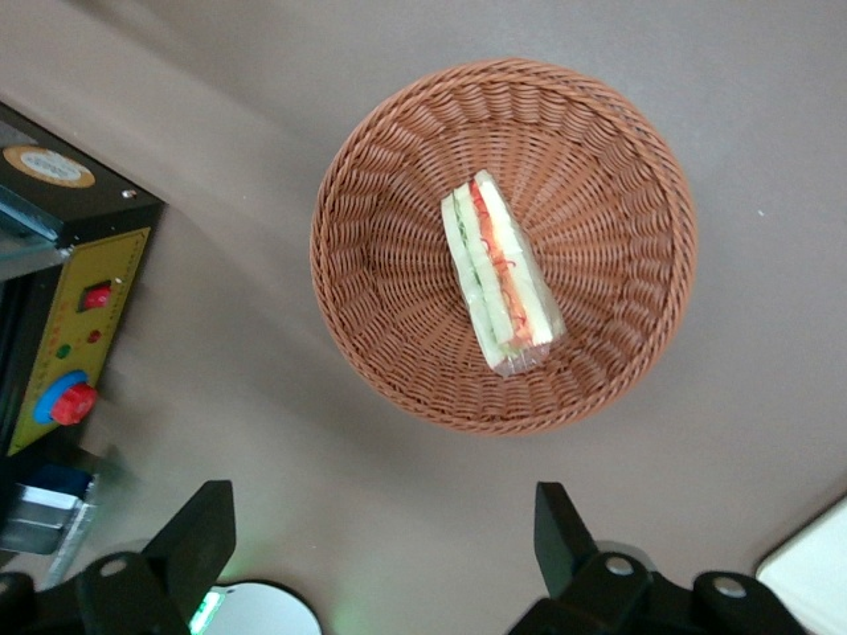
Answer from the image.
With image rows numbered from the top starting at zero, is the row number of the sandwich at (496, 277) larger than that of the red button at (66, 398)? no
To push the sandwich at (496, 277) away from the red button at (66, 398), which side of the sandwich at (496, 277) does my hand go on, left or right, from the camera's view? left
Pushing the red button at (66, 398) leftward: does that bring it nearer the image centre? no
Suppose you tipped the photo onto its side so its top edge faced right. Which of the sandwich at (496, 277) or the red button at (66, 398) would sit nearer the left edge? the red button
